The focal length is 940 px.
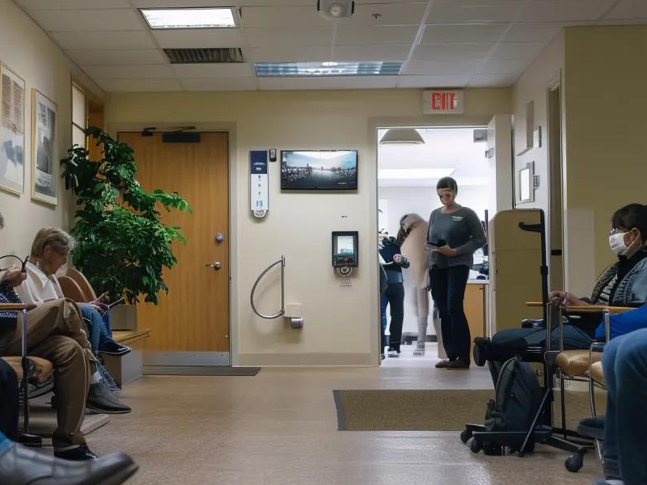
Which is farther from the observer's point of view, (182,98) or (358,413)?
(182,98)

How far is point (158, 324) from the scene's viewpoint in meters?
8.64

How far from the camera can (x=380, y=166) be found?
1437 cm

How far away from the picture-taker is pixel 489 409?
13.3 feet

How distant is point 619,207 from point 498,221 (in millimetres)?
826

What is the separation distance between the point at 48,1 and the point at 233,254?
340 centimetres

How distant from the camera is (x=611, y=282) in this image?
4171 millimetres

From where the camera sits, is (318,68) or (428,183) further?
(428,183)

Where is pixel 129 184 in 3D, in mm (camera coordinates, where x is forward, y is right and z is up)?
(7071, -1480, 441)

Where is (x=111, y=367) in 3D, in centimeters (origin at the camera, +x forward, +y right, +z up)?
(636, -146, -86)

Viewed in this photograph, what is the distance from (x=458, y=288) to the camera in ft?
25.4

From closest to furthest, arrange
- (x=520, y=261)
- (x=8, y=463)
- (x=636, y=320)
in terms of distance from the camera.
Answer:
1. (x=8, y=463)
2. (x=636, y=320)
3. (x=520, y=261)

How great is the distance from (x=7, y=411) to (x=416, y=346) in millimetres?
7789

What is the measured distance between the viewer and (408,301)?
13.2m

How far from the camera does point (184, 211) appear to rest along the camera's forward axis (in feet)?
27.0

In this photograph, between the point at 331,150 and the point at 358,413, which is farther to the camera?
the point at 331,150

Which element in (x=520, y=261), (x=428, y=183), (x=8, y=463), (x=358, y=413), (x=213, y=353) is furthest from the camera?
(x=428, y=183)

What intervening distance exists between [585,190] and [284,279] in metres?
3.05

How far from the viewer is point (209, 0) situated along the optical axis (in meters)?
5.83

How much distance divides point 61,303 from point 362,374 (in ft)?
13.8

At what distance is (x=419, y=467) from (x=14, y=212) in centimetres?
331

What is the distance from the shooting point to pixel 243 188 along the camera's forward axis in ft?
28.4

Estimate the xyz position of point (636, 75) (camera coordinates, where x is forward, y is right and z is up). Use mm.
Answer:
(6652, 2151, 1155)
